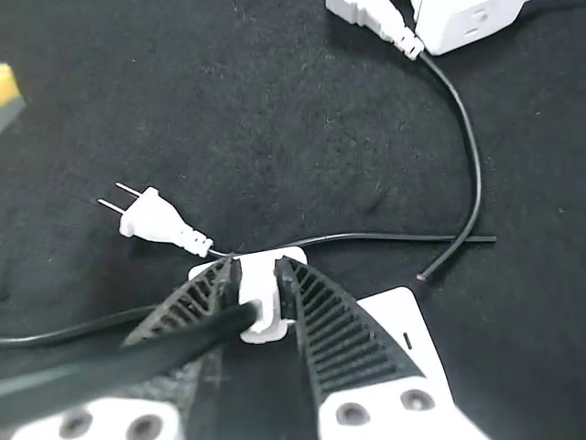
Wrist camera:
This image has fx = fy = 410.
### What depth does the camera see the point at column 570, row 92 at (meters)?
0.198 meters

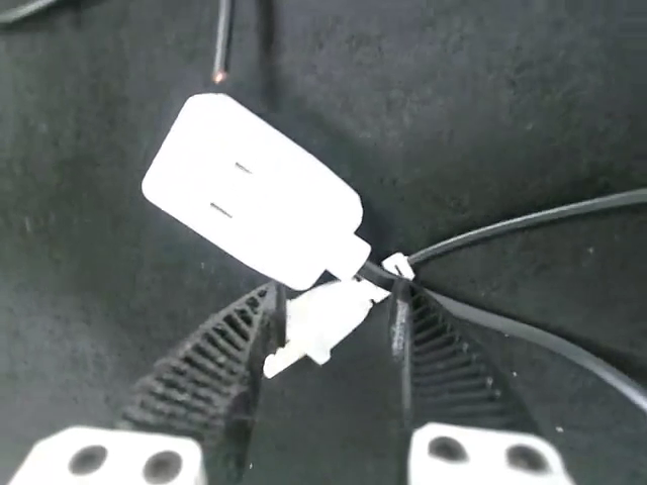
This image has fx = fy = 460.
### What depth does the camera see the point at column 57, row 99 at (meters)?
0.127 meters

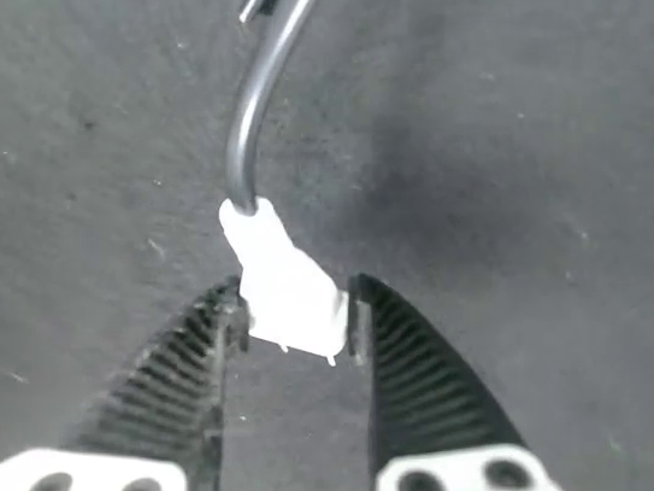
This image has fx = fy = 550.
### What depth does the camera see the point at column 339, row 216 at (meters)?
0.145 meters

